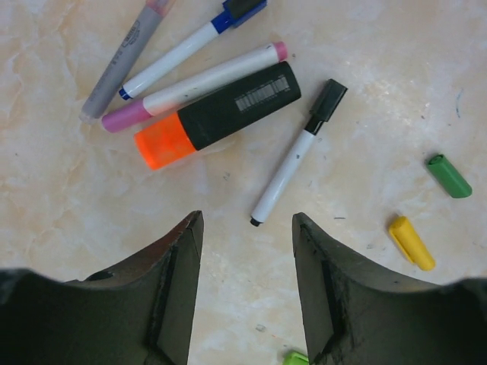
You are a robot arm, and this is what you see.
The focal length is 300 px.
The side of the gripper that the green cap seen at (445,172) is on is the right.
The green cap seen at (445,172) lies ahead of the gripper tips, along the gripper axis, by 4.6 cm.
